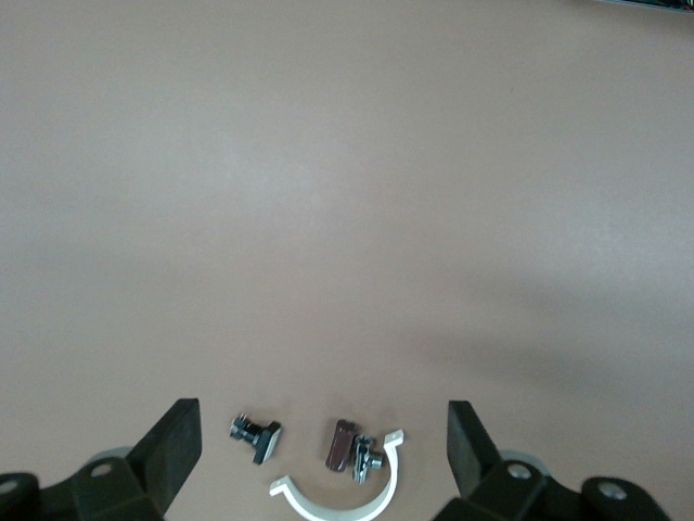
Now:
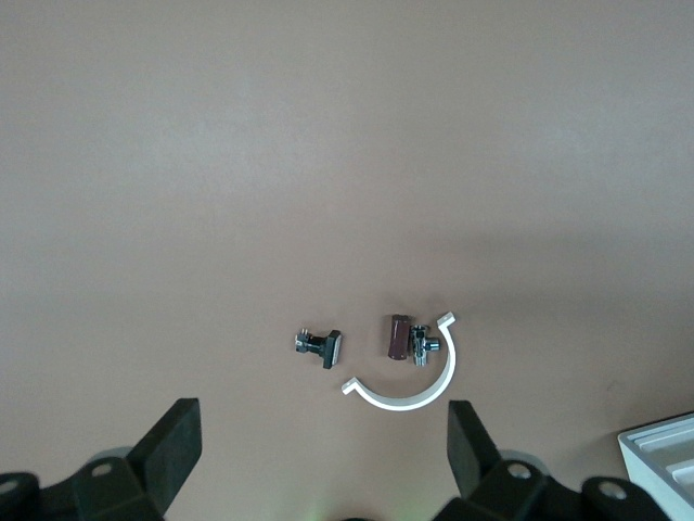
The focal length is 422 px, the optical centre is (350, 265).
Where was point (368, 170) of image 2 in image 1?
[341, 263]
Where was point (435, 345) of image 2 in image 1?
[377, 463]
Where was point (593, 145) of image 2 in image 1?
[585, 286]
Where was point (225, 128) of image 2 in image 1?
[203, 191]
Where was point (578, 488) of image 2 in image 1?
on the gripper
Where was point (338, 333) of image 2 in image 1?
[278, 426]
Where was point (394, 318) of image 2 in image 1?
[339, 424]
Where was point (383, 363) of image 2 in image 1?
[320, 467]
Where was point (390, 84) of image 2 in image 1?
[381, 180]
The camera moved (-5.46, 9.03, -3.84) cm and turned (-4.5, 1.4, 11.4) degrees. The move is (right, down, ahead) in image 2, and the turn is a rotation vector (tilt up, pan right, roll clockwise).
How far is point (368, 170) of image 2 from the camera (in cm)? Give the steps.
Match in image 1: (341, 263)
Lens distortion: small
With the camera's turn undone = (341, 263) rotated by (4.5, -1.4, -11.4) degrees = (327, 233)
Shift in y = 233 − 170 = 63 px
Pixels from centre = 233 − 265 = -32 px
Depth = (focal length × move down − pixels from centre × move ahead) / shift = (422 × 9.03 − (-32) × (-3.84)) / 63 = (3810.66 − 122.88) / 63 = 3687.78 / 63 = 58.5 cm
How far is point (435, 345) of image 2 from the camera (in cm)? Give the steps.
Match in image 1: (377, 463)
Lens distortion: small
With the camera's turn undone = (377, 463) rotated by (4.5, -1.4, -11.4) degrees = (400, 416)
Shift in y = 416 − 345 = 71 px
Pixels from centre = 416 − 265 = 151 px
Depth = (focal length × move down − pixels from centre × move ahead) / shift = (422 × 9.03 − 151 × (-3.84)) / 71 = (3810.66 − (-579.84)) / 71 = 4390.5 / 71 = 61.8 cm
